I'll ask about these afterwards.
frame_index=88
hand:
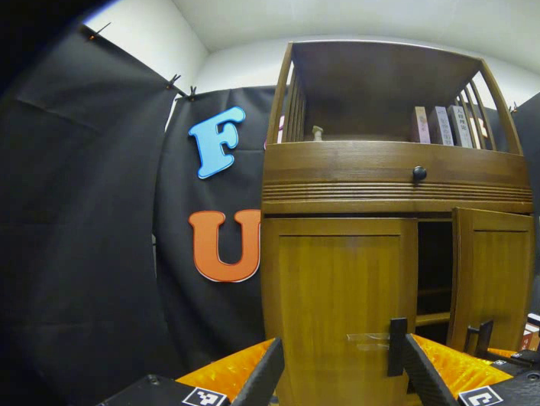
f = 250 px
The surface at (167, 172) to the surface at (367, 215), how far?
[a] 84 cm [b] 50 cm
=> [a]
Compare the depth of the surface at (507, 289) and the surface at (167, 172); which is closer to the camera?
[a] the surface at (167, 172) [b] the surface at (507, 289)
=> [b]
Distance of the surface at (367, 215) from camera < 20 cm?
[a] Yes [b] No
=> [b]
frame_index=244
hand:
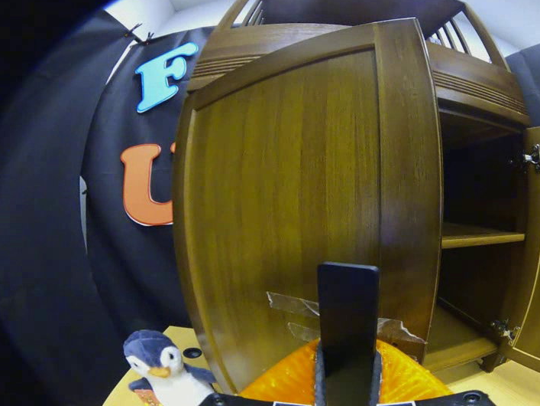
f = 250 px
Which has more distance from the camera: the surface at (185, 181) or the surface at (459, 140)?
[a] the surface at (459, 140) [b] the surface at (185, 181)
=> [a]
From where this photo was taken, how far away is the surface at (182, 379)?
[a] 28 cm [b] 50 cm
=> [a]
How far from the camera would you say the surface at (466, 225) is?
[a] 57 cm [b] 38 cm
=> [b]
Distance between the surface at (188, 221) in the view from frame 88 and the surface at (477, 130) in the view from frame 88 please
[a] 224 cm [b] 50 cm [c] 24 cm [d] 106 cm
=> [d]
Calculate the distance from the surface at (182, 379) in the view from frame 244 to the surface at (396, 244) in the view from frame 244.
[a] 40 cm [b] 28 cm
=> [a]
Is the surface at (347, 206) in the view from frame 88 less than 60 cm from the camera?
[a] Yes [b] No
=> [a]
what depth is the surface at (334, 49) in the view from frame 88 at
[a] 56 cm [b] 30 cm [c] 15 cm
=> [a]
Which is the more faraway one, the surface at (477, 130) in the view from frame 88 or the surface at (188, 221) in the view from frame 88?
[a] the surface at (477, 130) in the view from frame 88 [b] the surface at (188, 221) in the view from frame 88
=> [b]
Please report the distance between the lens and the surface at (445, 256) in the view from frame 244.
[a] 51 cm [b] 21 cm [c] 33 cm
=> [a]
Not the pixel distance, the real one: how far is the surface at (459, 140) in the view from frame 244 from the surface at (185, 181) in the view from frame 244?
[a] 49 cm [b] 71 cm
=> [a]
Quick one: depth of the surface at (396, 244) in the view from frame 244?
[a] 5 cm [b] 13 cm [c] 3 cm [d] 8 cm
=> [b]
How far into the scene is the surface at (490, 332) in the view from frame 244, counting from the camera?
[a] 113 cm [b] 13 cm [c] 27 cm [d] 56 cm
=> [c]
